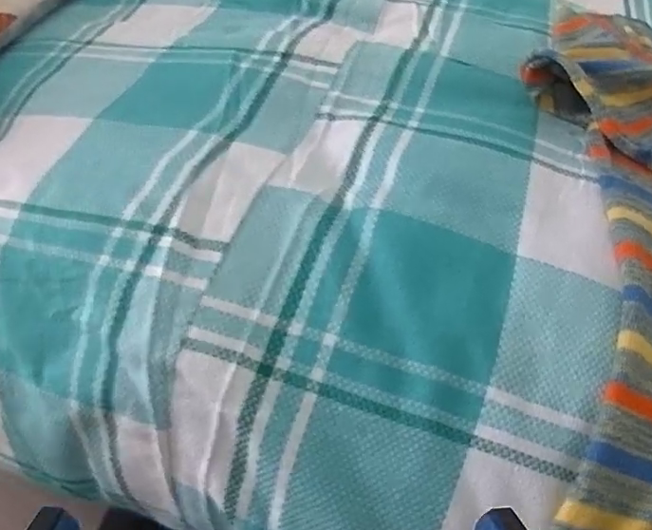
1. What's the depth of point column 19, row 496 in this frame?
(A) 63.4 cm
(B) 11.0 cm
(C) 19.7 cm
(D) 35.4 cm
(A) 63.4 cm
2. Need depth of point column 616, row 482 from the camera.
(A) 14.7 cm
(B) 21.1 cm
(B) 21.1 cm
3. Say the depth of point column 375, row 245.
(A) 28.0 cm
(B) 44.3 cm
(A) 28.0 cm
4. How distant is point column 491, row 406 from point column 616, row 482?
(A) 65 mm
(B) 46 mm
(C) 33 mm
(A) 65 mm
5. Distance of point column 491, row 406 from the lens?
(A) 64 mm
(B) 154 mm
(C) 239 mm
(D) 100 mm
(C) 239 mm
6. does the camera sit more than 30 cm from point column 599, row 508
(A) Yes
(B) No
(B) No
